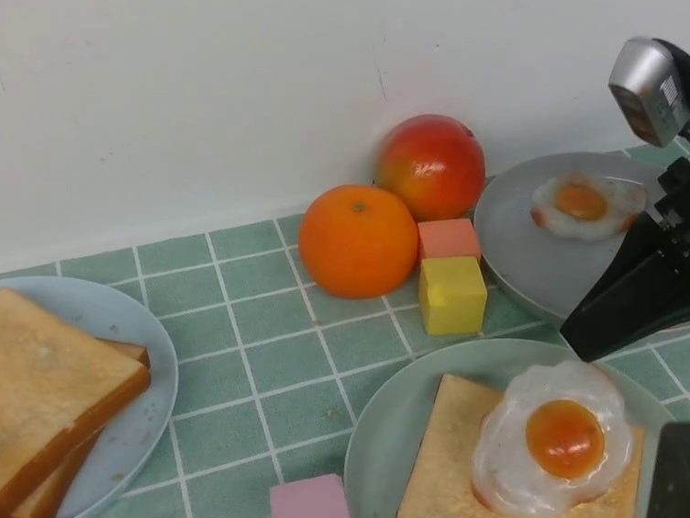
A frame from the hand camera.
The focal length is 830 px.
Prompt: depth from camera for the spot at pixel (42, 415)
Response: 437 mm.

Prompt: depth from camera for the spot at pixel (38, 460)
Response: 422 mm.

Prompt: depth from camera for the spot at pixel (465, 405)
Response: 452 mm.

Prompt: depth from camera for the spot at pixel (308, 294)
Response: 563 mm.

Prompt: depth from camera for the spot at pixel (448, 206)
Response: 571 mm.

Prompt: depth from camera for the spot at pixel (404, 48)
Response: 562 mm.

